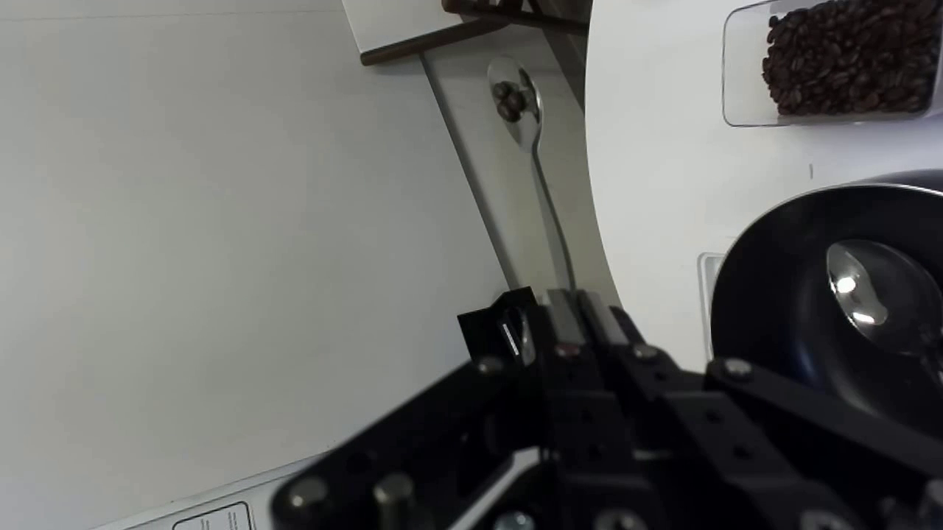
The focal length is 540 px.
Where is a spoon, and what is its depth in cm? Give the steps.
Location: (885, 289)
Endpoints: (870, 340), (913, 259)
Apparent span = √((913 − 870)² + (340 − 259)²) = 92 px
True span ≈ 7.2 cm
Depth = focal length × true span ÷ apparent span = 540 × 7.2 ÷ 92 = 42.3 cm
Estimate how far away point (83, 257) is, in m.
1.137
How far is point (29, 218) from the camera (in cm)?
112.1
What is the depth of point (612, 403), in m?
0.101
